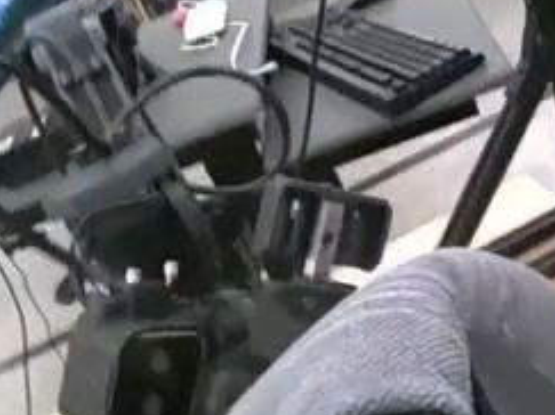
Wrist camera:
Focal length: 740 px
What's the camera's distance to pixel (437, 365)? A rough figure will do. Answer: About 9 centimeters
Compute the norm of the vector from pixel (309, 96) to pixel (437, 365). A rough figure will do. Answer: About 103 centimeters
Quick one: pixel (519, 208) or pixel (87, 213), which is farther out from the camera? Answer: Pixel (519, 208)
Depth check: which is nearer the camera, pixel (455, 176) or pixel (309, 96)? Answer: Pixel (309, 96)
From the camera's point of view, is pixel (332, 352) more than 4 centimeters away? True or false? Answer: True
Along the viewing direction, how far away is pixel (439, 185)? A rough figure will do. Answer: About 240 centimeters
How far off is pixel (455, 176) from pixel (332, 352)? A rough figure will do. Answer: About 238 centimeters
